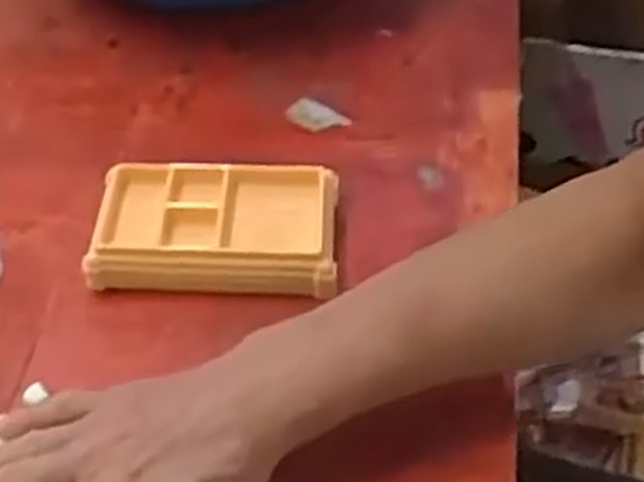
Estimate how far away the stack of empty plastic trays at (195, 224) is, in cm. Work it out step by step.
Edge pixels: (93, 230), (335, 235)
Actual size ~ 14.0 cm
Apparent size = sqrt((335 - 93)**2 + (235 - 230)**2) = 242 px
Focal length ~ 960 px
Distance = focal length * actual size / apparent size = 960 * 14.0 / 242 = 55.5 cm
